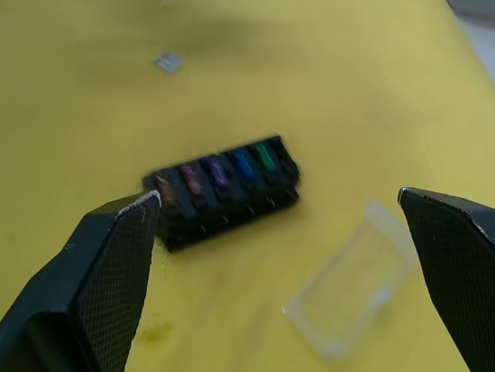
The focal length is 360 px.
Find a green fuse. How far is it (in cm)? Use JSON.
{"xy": [268, 162], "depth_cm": 21.3}
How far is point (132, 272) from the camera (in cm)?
7.9
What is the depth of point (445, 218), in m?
0.081
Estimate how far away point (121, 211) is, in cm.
7.8
